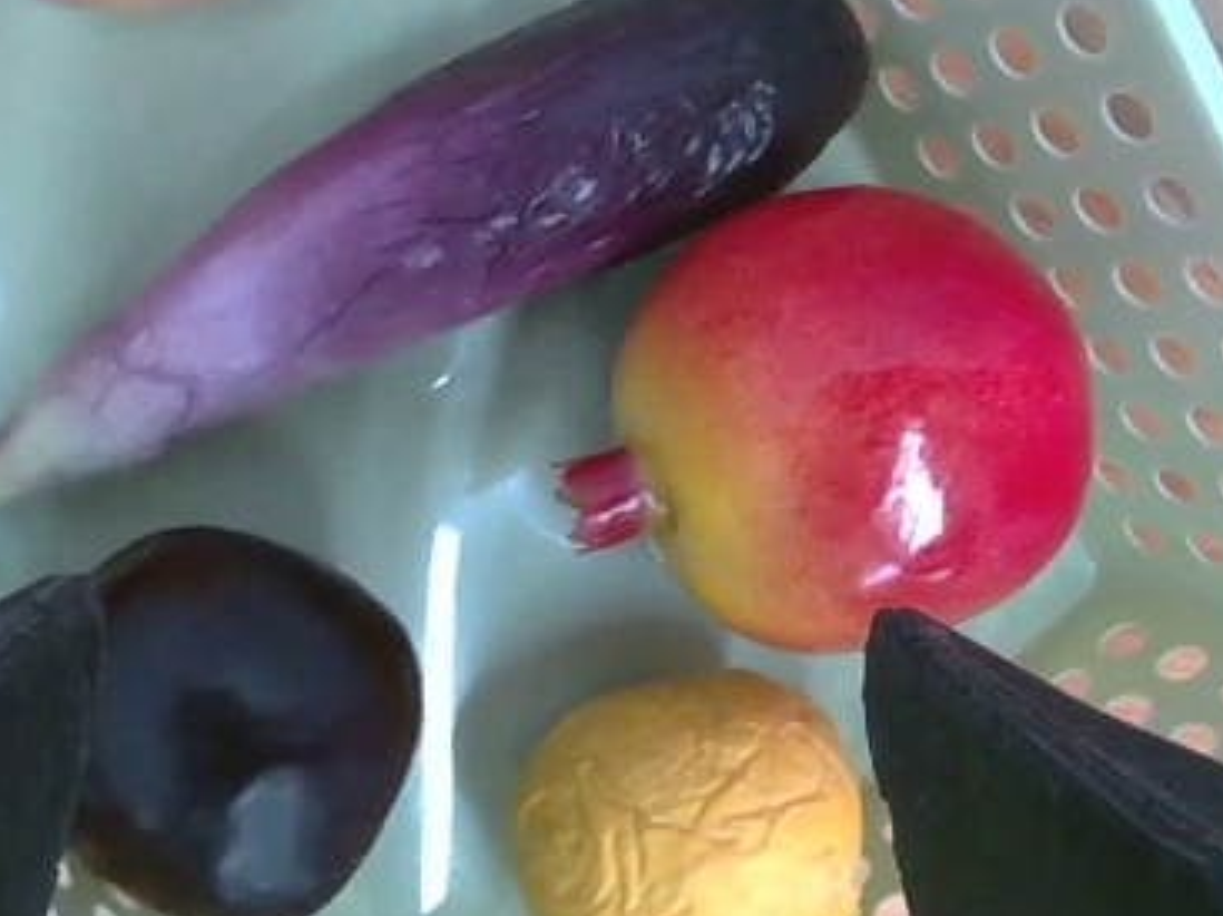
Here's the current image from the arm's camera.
Width-wise, the glossy red fruit at [853, 412] comes in at 3 inches.
The length of the eggplant at [669, 101] is about 6 inches.
The scene depth at the glossy red fruit at [853, 412] is 7 inches.
